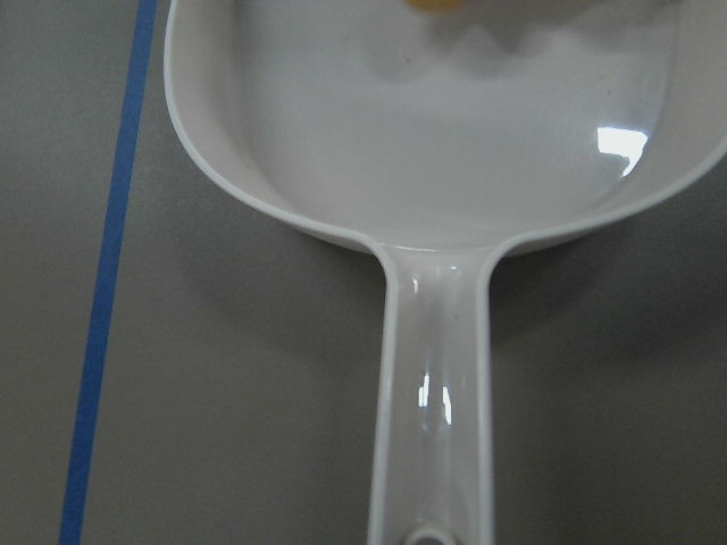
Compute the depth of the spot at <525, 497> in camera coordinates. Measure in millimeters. 203 mm
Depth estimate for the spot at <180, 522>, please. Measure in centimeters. 21.8 cm
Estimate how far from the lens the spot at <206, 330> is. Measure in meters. 0.233 m
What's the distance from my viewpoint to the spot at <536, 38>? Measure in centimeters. 23.6 cm
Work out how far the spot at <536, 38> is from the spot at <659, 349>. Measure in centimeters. 14.4 cm
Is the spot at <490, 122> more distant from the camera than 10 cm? yep
